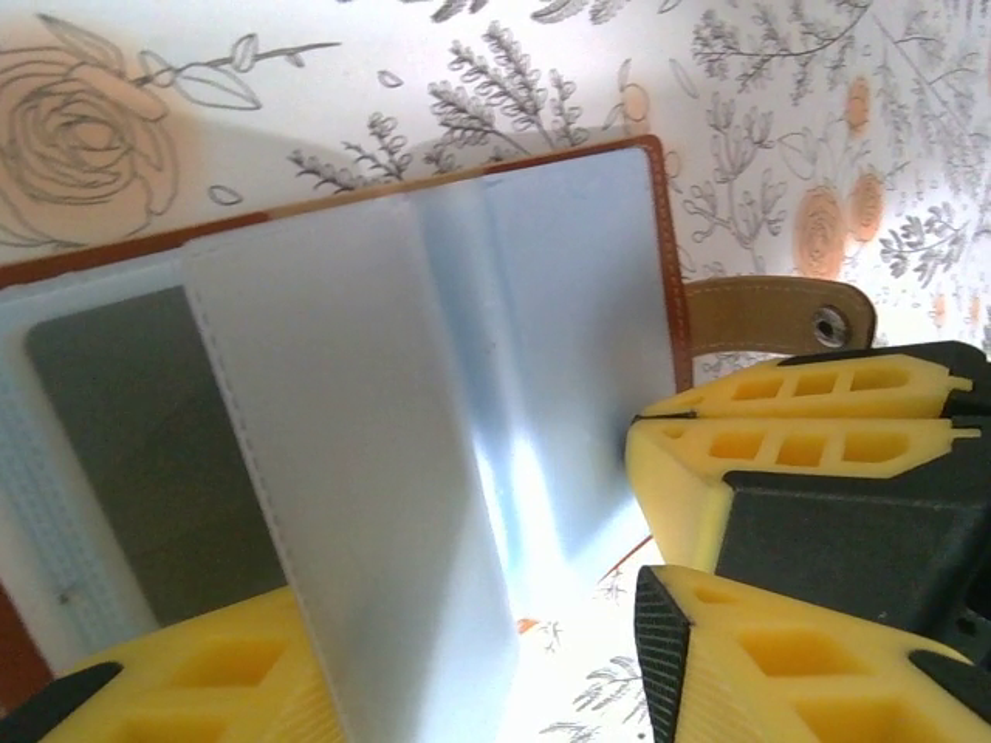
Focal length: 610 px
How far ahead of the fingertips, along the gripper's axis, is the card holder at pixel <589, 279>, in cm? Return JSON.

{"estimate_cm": 6.0}

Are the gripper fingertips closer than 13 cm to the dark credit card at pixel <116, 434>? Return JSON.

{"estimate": true}

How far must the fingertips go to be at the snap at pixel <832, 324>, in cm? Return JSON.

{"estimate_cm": 9.9}

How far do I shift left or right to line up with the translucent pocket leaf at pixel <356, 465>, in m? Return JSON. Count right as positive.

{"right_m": -0.019}

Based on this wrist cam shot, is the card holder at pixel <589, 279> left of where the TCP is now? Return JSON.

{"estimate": false}

